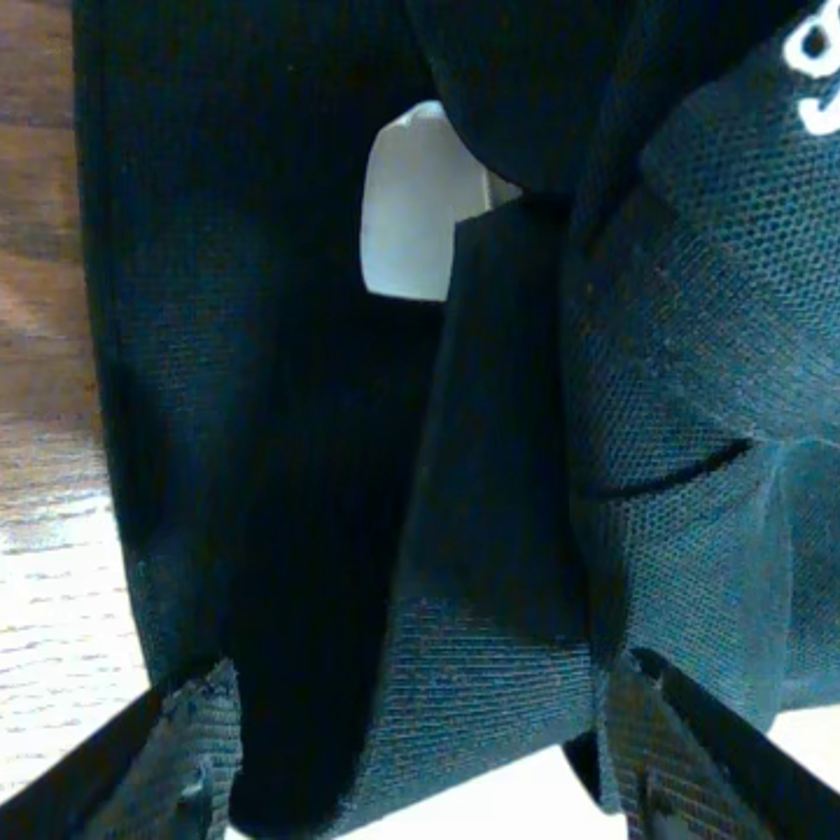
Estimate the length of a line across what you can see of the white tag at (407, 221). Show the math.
True size ≈ 2.4 cm
Endpoints: (365, 284), (461, 144)
Size in pixels = √((461 − 365)² + (284 − 144)²) = 170 px
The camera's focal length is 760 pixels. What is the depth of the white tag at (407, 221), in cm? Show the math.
Distance = focal length × true size / size in pixels = 760 × 2.4 / 170 = 10.7 cm
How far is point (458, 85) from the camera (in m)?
0.102
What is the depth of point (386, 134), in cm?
10.6
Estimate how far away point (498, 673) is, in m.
0.095
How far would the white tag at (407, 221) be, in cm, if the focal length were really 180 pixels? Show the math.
Distance = focal length × true size / size in pixels = 180 × 2.4 / 170 = 2.5 cm
